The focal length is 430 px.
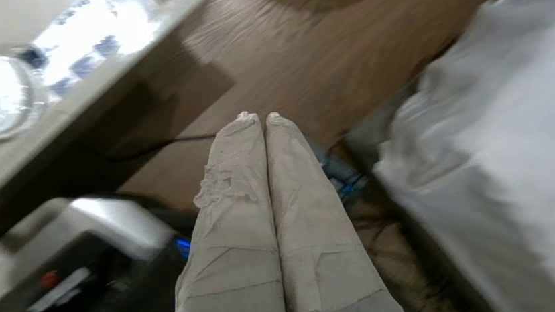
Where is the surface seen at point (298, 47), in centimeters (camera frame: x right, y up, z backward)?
(5.2, 28.5, -115.1)

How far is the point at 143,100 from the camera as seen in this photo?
106.9 cm

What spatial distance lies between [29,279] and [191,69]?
0.610 meters

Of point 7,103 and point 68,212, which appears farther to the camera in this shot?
point 68,212

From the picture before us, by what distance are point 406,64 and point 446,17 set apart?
169mm

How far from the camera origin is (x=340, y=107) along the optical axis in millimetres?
1203

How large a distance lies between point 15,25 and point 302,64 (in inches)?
28.22

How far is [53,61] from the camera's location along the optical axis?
595mm

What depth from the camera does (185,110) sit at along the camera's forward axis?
109.9 centimetres

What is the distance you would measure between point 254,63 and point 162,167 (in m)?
0.363

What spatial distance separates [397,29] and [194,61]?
0.555 meters

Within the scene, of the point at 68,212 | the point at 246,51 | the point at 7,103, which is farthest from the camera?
the point at 246,51

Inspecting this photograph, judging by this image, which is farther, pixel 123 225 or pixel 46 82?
pixel 123 225

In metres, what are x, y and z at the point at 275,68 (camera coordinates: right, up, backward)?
(-0.007, 0.230, -1.143)

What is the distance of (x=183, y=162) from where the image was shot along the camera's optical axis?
3.663 ft

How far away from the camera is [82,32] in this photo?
60.0 cm

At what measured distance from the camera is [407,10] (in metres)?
1.210

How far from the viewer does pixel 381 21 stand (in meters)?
1.197

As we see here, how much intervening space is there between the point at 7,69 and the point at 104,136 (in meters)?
0.508

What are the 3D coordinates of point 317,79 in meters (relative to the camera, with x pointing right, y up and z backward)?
(0.103, 0.205, -1.176)

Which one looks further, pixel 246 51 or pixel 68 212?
pixel 246 51

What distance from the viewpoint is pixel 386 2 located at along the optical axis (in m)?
1.196

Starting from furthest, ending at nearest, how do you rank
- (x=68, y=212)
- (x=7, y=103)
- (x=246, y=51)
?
(x=246, y=51) → (x=68, y=212) → (x=7, y=103)
